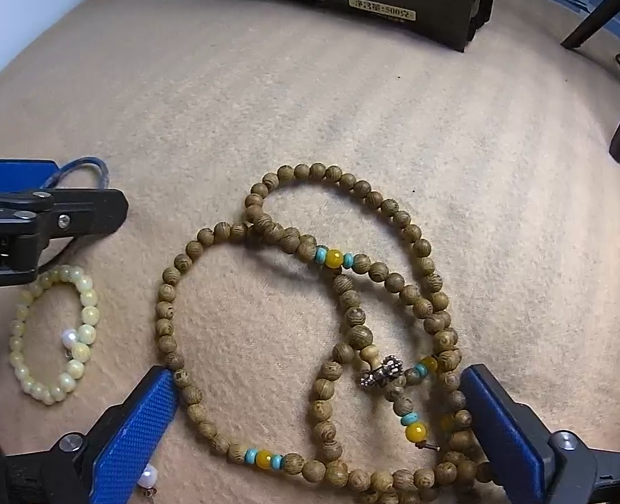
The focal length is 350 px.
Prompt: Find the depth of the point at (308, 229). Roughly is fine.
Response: About 5in

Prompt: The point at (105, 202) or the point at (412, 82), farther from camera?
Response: The point at (412, 82)

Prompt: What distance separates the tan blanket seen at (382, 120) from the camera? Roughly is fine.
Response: About 6in

